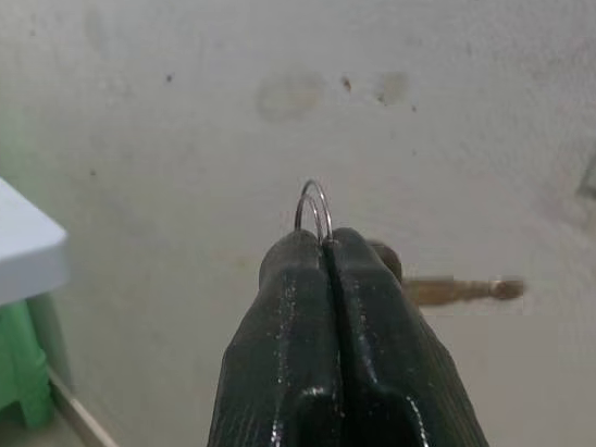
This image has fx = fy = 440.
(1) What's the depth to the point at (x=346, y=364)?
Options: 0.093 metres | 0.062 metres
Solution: 0.062 metres
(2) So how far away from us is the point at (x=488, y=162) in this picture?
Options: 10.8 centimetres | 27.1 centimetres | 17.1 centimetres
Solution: 27.1 centimetres
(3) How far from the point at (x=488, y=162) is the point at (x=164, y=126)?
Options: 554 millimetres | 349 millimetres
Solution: 349 millimetres
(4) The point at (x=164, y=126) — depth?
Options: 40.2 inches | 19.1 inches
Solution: 19.1 inches
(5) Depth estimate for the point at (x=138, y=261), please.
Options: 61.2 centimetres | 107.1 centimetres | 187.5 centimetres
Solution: 61.2 centimetres
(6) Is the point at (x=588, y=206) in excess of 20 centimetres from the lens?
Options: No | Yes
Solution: Yes
